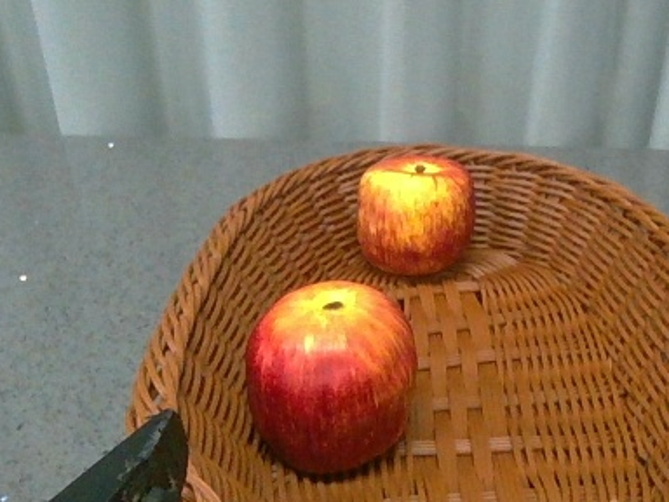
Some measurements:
By my estimate, pixel (628, 279) is 35 cm from the camera.
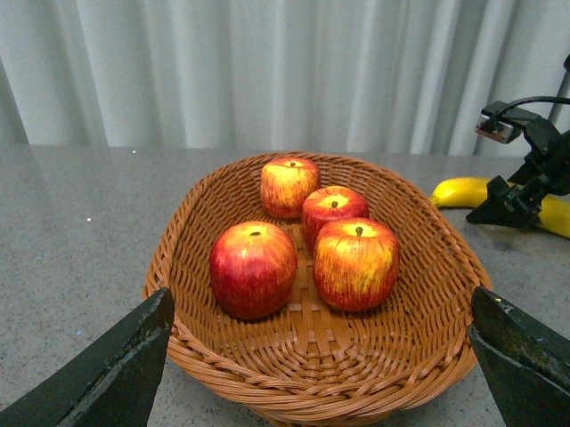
By my estimate, pixel (522, 44) is 60 cm from the camera.
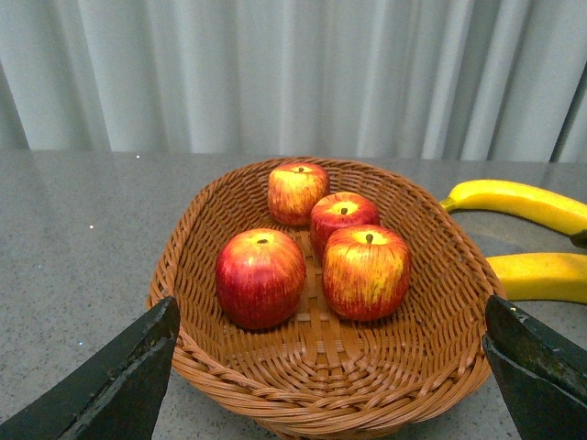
By my estimate, pixel (200, 330) is 25 cm from the camera.
